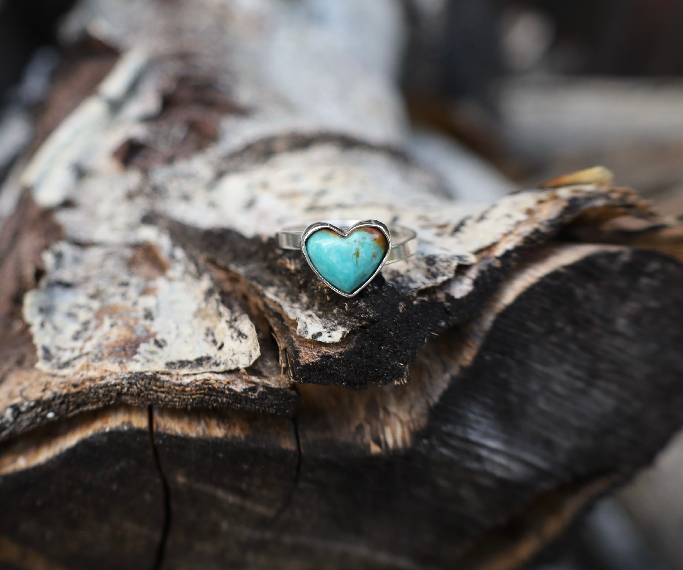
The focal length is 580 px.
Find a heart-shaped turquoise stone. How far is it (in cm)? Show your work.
Position in the image: (346, 255)
Edge pixels: (308, 258), (386, 252)
Span in the image = √((386 − 308)² + (258 − 252)²) = 78 px
True span ≈ 1.1 cm
Distance = focal length × true span ÷ span in the image = 580 × 1.1 ÷ 78 = 8.2 cm
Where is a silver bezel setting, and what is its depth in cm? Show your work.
Position in the image: (345, 234)
Edge pixels: (301, 246), (391, 250)
Span in the image = √((391 − 301)² + (250 − 246)²) = 90 px
True span ≈ 1.3 cm
Distance = focal length × true span ÷ span in the image = 580 × 1.3 ÷ 90 = 8.4 cm
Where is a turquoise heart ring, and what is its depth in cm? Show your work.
Position in the image: (348, 249)
Edge pixels: (280, 247), (414, 251)
Span in the image = √((414 − 280)² + (251 − 247)²) = 134 px
True span ≈ 1.9 cm
Distance = focal length × true span ÷ span in the image = 580 × 1.9 ÷ 134 = 8.2 cm
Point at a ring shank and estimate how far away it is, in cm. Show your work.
Position in the image: (395, 231)
Edge pixels: (277, 233), (415, 242)
Span in the image = √((415 − 277)² + (242 − 233)²) = 138 px
True span ≈ 2.1 cm
Distance = focal length × true span ÷ span in the image = 580 × 2.1 ÷ 138 = 8.8 cm
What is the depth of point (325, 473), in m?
0.090
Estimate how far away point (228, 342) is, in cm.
8.4
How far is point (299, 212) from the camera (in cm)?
10.2
